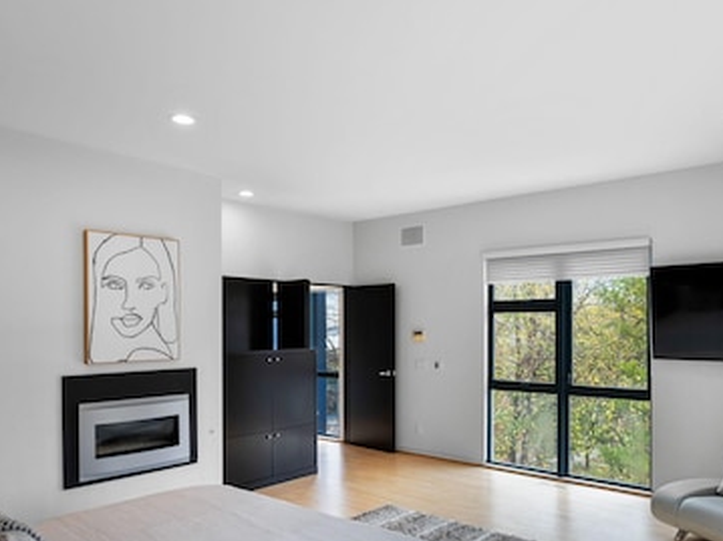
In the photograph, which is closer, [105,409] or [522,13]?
[522,13]

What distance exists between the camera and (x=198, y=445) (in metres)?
4.85

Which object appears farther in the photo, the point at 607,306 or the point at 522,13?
the point at 607,306

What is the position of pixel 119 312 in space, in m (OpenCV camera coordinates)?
(-1.79, 0.33, 4.46)

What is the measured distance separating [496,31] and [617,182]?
3166mm

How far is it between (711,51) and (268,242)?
453 centimetres

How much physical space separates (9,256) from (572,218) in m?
4.64

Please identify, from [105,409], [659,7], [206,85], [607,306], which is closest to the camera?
[659,7]

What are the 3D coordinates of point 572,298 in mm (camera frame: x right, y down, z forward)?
(2066, 289, 5682)

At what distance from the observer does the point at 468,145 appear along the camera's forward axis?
4.35 m

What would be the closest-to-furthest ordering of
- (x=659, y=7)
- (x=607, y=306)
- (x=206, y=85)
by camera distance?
(x=659, y=7), (x=206, y=85), (x=607, y=306)

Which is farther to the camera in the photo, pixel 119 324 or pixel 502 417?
pixel 502 417

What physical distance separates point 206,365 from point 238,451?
982 millimetres

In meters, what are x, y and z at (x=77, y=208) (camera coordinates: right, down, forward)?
(-2.02, -0.43, 4.36)

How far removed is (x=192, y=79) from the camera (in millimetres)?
3272

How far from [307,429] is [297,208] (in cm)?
240

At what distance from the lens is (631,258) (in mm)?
5244

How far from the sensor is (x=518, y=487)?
524 centimetres

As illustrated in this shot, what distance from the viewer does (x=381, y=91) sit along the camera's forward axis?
3394 mm

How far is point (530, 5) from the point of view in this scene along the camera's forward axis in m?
2.50

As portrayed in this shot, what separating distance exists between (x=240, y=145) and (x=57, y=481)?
268cm

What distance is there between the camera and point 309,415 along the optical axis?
606 centimetres

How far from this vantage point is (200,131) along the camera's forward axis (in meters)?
4.08
